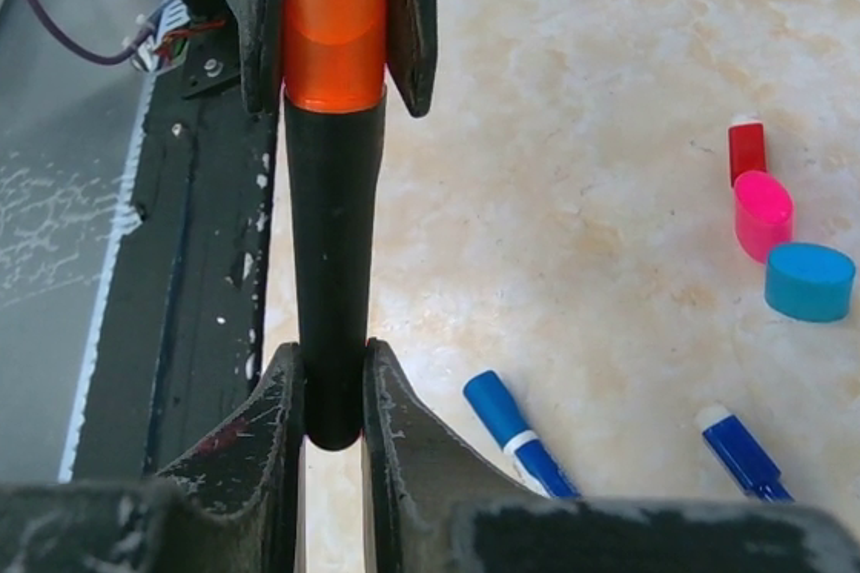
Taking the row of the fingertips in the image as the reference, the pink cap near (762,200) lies above it.
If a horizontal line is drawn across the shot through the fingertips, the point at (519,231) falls above it.
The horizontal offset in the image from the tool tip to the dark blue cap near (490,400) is 58 mm right.
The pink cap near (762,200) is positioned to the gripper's right.
